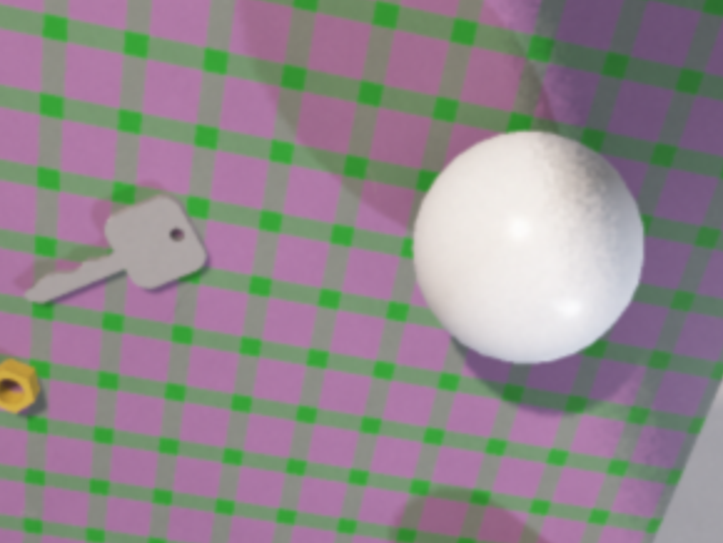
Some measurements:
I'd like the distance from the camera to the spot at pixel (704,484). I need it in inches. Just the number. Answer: 57.6
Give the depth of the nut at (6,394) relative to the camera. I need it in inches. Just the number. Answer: 12.4
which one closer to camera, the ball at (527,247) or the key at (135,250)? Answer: ball
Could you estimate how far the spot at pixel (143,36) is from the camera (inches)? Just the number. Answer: 10.8
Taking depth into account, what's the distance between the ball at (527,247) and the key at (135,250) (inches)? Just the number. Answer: 4.5
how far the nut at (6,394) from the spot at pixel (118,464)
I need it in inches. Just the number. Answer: 1.6
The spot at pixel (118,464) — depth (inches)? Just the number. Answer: 13.0
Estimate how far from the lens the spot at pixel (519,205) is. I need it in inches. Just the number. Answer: 9.4
